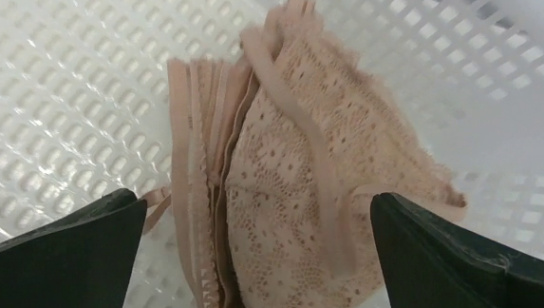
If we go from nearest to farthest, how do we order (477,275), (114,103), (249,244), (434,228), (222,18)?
(477,275) < (434,228) < (249,244) < (114,103) < (222,18)

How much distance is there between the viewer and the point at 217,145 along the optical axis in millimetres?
173

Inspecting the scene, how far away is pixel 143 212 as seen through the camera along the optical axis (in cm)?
15.3

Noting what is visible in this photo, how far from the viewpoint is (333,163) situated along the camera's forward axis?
202 millimetres

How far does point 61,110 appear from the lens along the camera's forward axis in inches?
8.33

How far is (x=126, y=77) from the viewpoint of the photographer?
223 mm

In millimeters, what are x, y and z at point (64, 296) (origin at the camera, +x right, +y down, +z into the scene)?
(-47, 32, 92)

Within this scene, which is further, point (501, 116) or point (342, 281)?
point (501, 116)

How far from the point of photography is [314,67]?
0.661 feet

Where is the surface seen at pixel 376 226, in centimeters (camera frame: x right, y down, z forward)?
(3.7, 2.6, 14.7)

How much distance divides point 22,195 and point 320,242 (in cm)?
14.9

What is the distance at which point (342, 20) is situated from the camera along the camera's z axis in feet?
0.837

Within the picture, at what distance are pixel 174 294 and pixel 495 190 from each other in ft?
0.591

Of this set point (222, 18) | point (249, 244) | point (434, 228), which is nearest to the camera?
point (434, 228)

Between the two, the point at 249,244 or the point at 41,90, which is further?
the point at 41,90

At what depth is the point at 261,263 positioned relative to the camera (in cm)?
17.1

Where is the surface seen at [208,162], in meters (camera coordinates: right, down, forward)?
(-0.026, 0.003, 0.171)

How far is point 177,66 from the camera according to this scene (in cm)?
17.9

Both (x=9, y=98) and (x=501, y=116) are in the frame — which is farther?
(x=501, y=116)

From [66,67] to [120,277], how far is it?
0.136 metres

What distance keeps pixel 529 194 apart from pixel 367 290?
0.307ft

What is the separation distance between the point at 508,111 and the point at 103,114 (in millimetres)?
218

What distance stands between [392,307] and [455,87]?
15.4 cm
